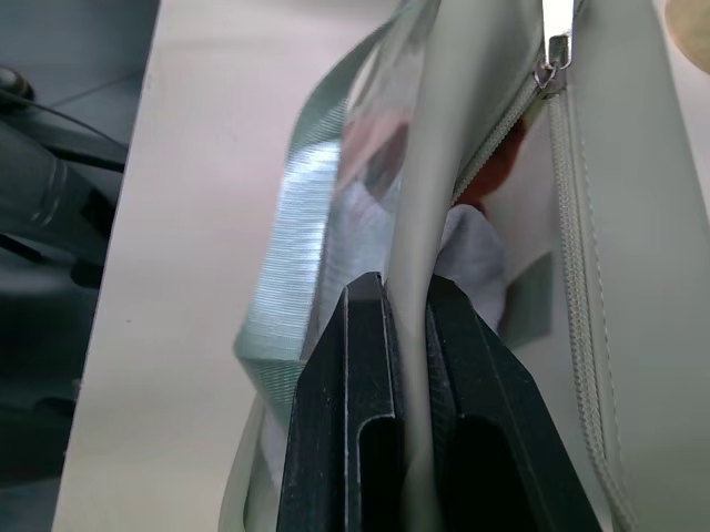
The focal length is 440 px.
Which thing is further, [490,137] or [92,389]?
[92,389]

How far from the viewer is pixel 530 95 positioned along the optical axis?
8.7cm

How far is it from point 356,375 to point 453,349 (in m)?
0.015

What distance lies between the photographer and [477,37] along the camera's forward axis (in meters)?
0.083

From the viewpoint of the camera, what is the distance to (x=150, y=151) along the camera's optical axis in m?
0.246

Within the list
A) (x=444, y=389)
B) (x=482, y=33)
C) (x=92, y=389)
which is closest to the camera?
(x=444, y=389)

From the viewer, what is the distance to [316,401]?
60 mm

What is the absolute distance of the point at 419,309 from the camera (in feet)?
0.237

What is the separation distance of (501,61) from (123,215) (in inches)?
8.27

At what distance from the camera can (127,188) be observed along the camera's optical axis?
0.774ft

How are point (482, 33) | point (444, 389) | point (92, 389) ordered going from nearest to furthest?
point (444, 389), point (482, 33), point (92, 389)

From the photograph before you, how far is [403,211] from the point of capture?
78 millimetres

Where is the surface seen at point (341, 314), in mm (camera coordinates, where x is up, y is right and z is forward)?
(-8, -1, 72)

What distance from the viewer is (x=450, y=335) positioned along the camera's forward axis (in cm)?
6.7

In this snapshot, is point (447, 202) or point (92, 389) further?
point (92, 389)

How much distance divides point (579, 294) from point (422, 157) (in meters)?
0.036

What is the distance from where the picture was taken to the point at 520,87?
87mm

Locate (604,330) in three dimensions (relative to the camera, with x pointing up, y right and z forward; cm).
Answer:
(-1.1, 4.2, 7.3)

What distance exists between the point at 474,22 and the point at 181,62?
0.777 ft

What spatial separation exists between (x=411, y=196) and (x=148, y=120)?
227 mm

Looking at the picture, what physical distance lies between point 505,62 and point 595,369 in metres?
0.059

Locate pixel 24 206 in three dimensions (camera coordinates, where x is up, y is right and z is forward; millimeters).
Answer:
(58, -322, 430)
